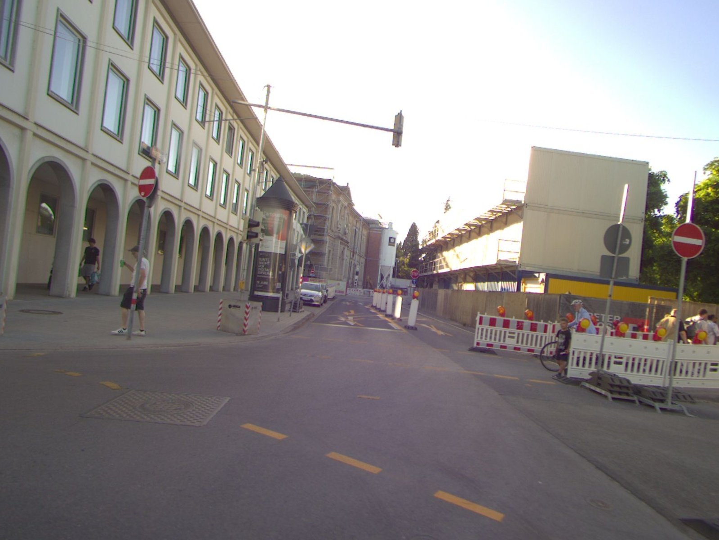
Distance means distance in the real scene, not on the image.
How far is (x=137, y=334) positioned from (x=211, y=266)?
18613mm

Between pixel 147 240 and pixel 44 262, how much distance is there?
144 inches

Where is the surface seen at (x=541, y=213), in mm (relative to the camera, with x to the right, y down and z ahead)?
(8762, -2588, 20961)

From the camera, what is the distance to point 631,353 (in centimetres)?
904

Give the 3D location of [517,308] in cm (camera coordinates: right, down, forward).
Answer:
(654, 155, 1801)

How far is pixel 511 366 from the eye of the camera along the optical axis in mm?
10367

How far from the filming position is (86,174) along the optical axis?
14.0 meters

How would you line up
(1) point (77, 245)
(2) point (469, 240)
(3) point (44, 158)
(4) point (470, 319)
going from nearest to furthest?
(3) point (44, 158) < (1) point (77, 245) < (4) point (470, 319) < (2) point (469, 240)

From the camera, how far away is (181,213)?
21824 millimetres

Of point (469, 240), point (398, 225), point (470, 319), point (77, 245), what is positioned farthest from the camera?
point (398, 225)

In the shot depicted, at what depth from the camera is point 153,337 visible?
901 centimetres

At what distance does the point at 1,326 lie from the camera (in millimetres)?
7442

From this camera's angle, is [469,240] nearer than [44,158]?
No

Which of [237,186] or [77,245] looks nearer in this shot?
[77,245]

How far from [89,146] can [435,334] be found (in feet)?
42.4

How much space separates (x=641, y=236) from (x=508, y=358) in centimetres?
1368

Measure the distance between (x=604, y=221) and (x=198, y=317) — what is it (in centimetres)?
1873

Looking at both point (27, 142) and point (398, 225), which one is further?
point (398, 225)

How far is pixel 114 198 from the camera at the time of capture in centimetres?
1611

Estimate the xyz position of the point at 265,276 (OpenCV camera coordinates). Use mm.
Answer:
(-3727, 280, 17956)

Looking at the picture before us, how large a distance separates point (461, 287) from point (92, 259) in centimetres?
2337

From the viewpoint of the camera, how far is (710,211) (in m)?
20.3

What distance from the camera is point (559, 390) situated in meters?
7.97
